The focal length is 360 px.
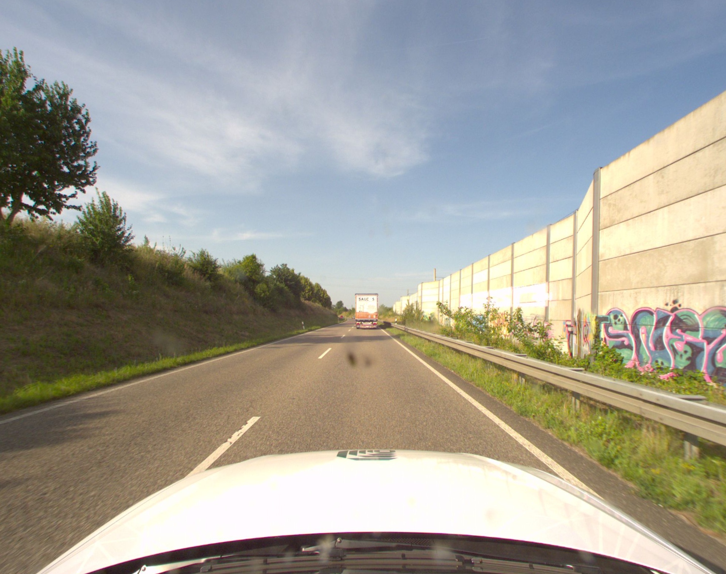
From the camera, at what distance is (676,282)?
28.8 feet

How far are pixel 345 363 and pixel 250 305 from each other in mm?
28787

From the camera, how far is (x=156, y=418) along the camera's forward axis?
208 inches

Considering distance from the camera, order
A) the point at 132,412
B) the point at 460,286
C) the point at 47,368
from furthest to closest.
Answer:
the point at 460,286 > the point at 47,368 > the point at 132,412

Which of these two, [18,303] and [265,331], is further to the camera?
[265,331]

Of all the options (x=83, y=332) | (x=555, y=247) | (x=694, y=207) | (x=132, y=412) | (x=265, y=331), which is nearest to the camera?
(x=132, y=412)

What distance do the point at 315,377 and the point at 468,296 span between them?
96.1ft

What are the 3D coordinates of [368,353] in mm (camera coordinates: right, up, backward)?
(212, -2732, -14634)

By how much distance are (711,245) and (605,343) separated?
425 centimetres

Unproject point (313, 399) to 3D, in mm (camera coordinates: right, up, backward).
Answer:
(-916, -2058, -6453)

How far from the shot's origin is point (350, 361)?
39.2 feet

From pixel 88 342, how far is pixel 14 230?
766 cm

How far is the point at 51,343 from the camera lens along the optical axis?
419 inches

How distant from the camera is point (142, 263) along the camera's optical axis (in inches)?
942

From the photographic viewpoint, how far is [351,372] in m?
9.58

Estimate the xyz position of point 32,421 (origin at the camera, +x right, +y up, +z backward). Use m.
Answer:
(-4.86, -1.96, -5.09)

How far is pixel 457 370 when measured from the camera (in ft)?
29.9

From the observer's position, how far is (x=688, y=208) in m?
8.60

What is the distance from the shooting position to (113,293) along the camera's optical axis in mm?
16619

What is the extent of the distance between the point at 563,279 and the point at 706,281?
32.9 ft

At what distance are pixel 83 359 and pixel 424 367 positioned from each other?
10.5m

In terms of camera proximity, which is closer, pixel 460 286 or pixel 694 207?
pixel 694 207
